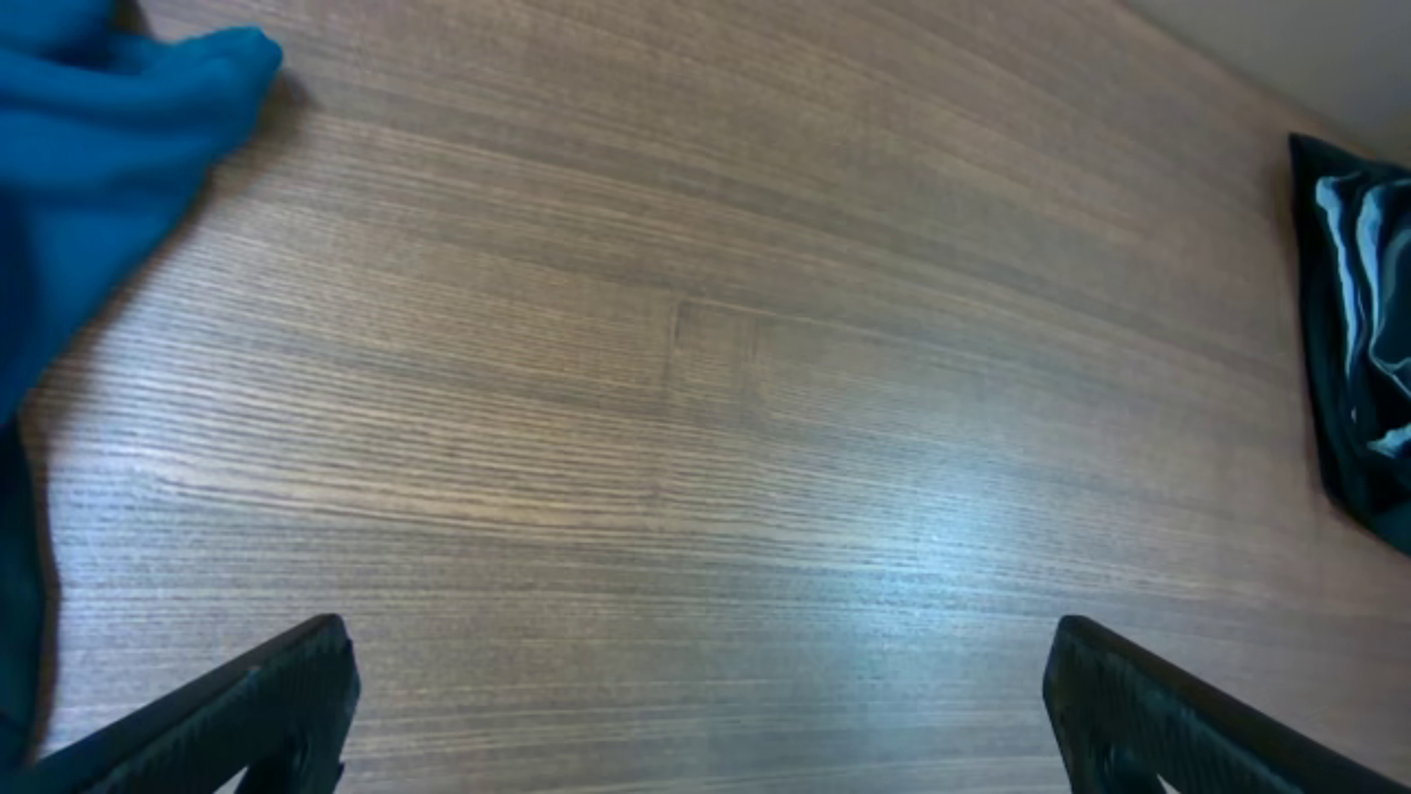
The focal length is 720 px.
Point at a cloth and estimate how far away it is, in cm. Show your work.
Location: (1350, 188)
Endpoints: (1350, 155), (1350, 512)
Size in the image = 512 - 155 = 357 px
True size ≈ 25.4 cm
Distance = focal length · true size / size in the image = 720 · 25.4 / 357 = 51.2 cm
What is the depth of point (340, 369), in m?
0.234
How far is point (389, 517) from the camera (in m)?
0.233
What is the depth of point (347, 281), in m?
0.239
